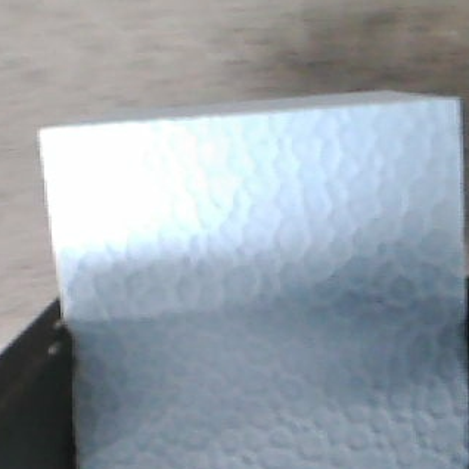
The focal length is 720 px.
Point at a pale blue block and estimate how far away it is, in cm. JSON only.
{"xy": [260, 255], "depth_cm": 10.5}
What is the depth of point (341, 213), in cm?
10.5
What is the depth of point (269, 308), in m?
0.106
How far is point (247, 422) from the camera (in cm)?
10.7
